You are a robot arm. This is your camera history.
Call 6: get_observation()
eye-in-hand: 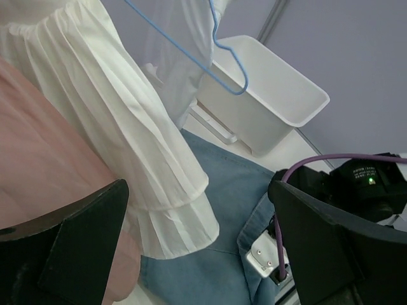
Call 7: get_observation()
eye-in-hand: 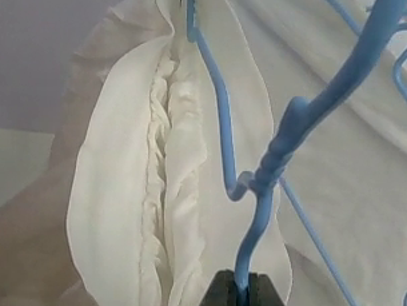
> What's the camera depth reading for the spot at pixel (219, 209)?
Approximately 8.8 in.
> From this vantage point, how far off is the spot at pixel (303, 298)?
Close to 26.6 in.
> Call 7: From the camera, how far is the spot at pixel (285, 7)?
The spot at pixel (285, 7) sits about 15.5 in away.
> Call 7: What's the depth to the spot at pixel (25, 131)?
That's 27.7 in.
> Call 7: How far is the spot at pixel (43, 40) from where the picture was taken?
The depth is 23.8 in.
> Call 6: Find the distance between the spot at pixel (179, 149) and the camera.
It's roughly 8.9 in from the lens.
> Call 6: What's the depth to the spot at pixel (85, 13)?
7.0 in or so.
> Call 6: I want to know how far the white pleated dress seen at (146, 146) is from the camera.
Maybe 8.3 in.
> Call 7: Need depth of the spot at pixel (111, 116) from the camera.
Maybe 9.3 in.
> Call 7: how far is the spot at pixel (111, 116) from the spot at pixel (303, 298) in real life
Approximately 20.4 in.
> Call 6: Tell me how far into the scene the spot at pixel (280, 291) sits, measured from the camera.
Maybe 19.4 in.
